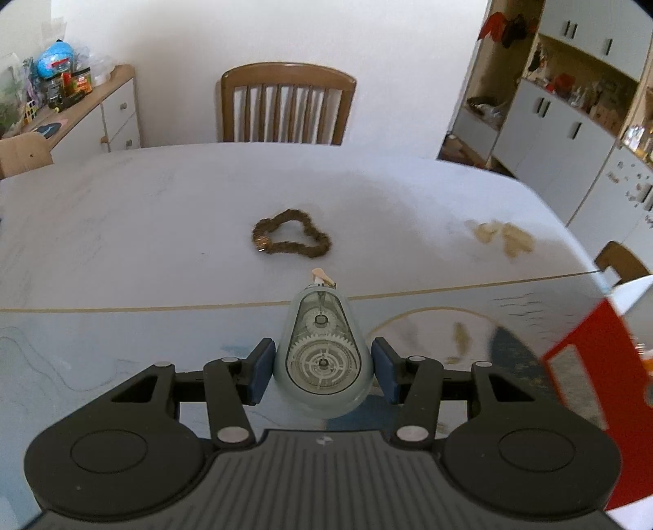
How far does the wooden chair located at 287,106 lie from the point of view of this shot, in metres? about 0.981 m
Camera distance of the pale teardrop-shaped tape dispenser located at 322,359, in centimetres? about 13.5 cm
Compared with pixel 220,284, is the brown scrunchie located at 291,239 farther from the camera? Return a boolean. true
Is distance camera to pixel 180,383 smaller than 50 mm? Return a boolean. false
